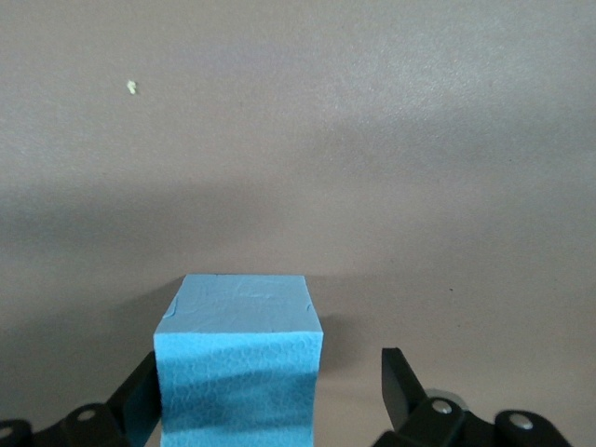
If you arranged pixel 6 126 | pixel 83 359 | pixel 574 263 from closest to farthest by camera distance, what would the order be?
pixel 6 126, pixel 83 359, pixel 574 263

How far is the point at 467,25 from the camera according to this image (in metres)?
0.169

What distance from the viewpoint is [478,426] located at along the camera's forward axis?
0.102 m

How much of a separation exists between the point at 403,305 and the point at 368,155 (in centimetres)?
8.2

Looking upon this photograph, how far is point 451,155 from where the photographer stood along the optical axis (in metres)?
0.180

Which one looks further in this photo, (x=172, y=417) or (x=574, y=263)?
(x=574, y=263)

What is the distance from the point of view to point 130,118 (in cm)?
15.9

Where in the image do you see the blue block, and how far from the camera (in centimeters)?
(239, 358), 12.5 centimeters

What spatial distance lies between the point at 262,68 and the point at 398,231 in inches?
4.03

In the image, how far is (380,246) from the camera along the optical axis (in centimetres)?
18.5

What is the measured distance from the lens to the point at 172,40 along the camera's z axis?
0.508 ft

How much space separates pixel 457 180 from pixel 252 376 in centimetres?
13.6

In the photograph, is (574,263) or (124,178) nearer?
(124,178)

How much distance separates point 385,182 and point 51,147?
0.154 meters

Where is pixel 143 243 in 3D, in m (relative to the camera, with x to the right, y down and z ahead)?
(-0.074, 0.009, 0.170)

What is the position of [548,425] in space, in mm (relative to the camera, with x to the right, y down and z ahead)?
(66, 53, 94)

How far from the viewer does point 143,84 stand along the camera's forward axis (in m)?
0.157

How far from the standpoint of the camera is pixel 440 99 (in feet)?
0.571
